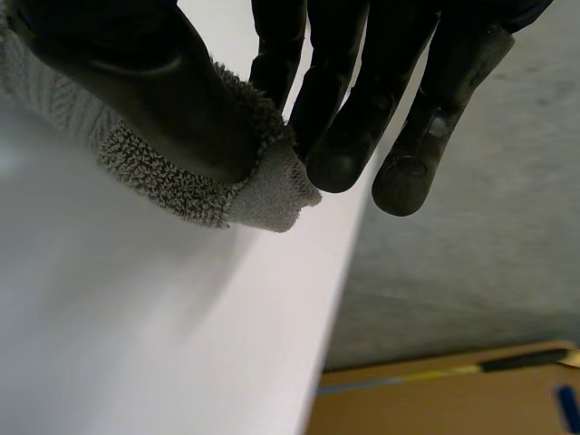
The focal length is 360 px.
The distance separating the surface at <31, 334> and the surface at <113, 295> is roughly 4 centimetres.
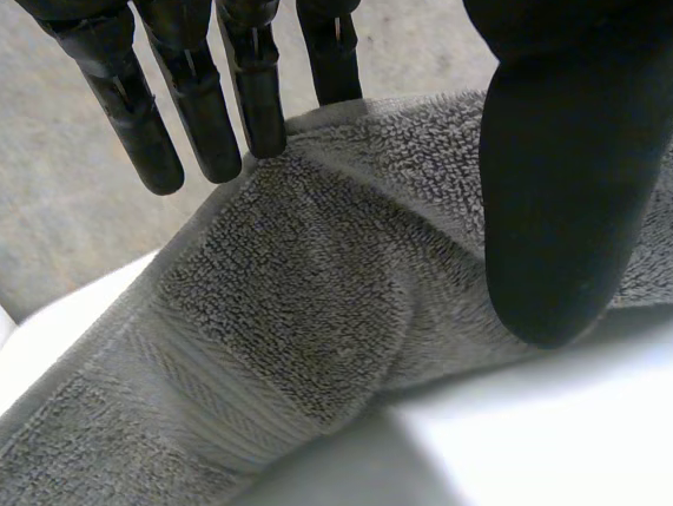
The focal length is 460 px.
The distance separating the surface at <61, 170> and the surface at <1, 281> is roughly 18 centimetres.
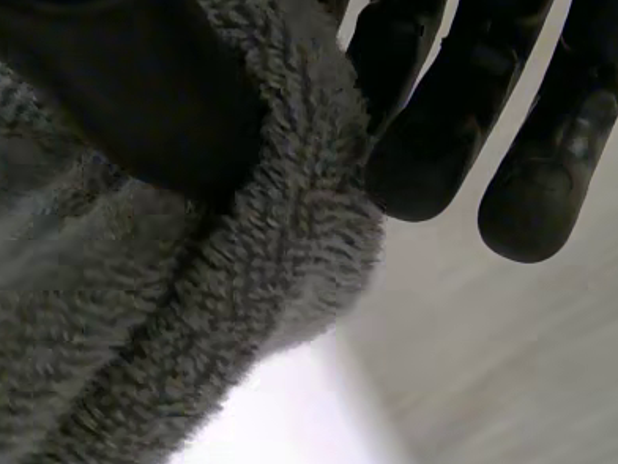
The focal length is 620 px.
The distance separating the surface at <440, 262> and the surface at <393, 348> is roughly 11 centimetres.
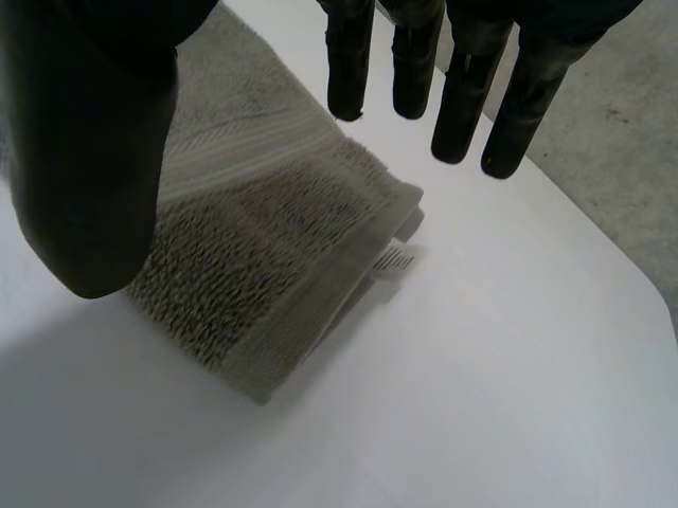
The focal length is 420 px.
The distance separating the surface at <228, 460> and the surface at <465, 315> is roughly 17 centimetres.
